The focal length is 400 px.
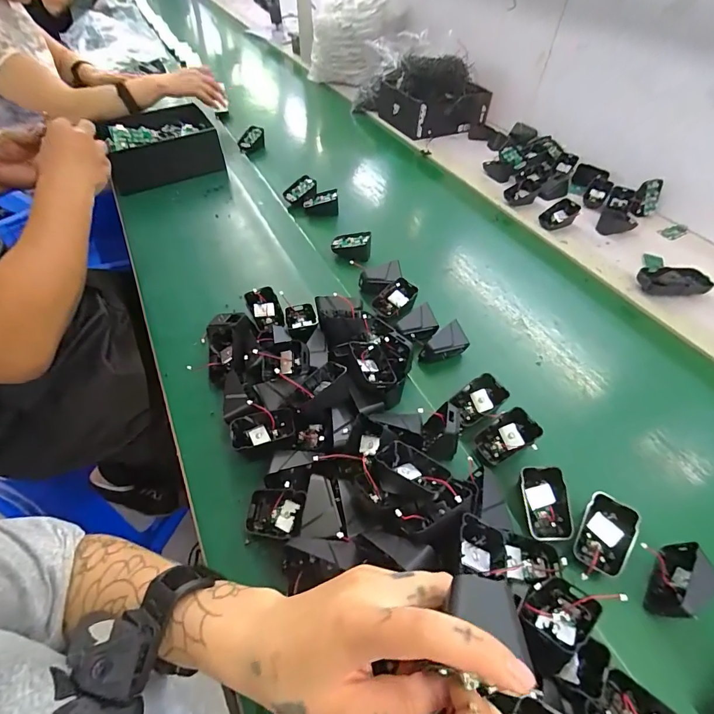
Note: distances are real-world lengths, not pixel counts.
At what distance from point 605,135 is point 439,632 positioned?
1.059m

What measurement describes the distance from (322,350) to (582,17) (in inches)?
37.50

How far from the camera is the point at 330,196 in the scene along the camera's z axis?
0.796m

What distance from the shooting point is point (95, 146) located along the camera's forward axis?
590 mm

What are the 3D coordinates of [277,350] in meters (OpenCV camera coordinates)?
(-0.094, -0.008, 0.477)

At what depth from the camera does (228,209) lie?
81.9 cm

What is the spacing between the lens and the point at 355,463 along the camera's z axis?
1.427 feet

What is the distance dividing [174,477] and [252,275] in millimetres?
424

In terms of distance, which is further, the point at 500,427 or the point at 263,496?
the point at 500,427

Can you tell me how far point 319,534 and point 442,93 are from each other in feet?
3.569

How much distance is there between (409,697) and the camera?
0.199 meters

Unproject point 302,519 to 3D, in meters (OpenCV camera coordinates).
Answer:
(-0.051, 0.153, 0.378)

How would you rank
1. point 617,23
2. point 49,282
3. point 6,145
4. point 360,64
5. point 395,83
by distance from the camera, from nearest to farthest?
point 49,282 < point 6,145 < point 617,23 < point 395,83 < point 360,64

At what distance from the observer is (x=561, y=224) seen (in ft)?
2.563

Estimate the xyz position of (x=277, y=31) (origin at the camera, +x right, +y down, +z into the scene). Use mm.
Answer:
(-398, -1628, 2006)

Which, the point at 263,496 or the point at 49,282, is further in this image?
the point at 49,282

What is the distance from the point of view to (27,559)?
27.0 centimetres

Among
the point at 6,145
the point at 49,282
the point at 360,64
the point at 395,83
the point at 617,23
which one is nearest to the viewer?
the point at 49,282

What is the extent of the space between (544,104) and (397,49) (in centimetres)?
48.6

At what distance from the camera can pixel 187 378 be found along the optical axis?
21.35 inches

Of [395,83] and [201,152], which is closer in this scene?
[201,152]

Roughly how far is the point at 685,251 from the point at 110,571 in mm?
1000

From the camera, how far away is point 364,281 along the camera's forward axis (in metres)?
0.636
